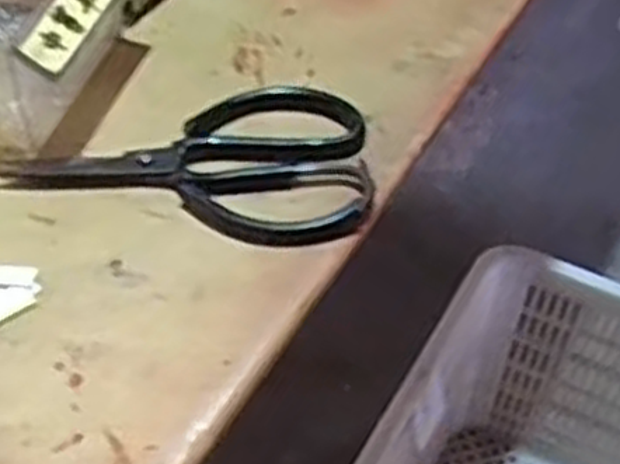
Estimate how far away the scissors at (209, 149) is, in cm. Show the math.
Opposite edges: (2, 185), (367, 133)
Real size across the line of sight ≈ 19.0 cm
Apparent size = sqrt((367 - 2)^2 + (185 - 133)^2) = 369 px
Focal length ≈ 1020 px
Distance = focal length * real size / apparent size = 1020 * 19.0 / 369 = 52.5 cm
